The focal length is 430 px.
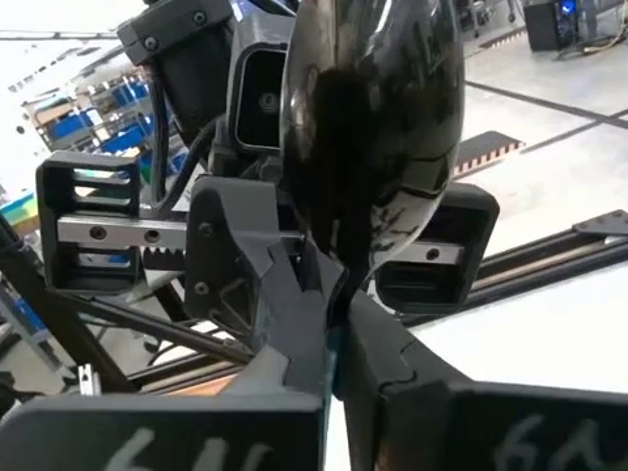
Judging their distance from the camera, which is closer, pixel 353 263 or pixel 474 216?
pixel 353 263

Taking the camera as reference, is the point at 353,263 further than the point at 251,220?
No

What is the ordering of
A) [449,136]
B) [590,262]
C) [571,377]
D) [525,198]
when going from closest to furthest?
[449,136] < [571,377] < [590,262] < [525,198]

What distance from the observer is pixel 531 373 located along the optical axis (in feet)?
1.48

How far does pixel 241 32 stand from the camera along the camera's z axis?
0.625 feet

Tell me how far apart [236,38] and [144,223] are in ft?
0.31

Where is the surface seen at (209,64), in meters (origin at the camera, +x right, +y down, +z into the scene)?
(-0.053, -0.087, 0.213)

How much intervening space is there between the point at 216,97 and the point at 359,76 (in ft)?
0.51

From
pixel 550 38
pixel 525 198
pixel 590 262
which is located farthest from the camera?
pixel 550 38

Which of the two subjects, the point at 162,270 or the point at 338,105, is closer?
the point at 338,105

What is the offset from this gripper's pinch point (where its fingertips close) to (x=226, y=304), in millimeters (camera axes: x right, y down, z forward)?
(-35, 7, 53)

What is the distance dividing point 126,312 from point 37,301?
0.365 feet

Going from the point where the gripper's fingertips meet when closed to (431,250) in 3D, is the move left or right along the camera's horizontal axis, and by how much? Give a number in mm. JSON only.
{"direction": "right", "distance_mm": 50}

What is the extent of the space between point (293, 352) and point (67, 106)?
15.453ft

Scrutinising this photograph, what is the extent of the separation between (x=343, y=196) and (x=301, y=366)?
3.9 centimetres

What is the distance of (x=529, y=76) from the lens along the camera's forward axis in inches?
162.51

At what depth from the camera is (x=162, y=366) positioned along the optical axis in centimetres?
65.1

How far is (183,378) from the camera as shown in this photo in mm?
624

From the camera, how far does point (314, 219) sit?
0.322 feet

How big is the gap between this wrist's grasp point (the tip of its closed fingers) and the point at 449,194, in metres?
0.10

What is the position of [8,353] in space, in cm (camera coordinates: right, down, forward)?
(-208.6, 80.9, 272.0)

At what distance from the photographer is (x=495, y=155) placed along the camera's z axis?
3.01m

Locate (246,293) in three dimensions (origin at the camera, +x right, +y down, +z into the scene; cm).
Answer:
(-2.6, 2.2, 15.9)

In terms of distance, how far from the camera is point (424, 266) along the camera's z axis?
198mm

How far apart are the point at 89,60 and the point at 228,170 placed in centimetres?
481.5

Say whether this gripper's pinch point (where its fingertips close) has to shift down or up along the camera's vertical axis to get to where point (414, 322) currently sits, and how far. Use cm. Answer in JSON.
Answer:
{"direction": "down", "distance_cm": 9.8}

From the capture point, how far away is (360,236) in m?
0.10
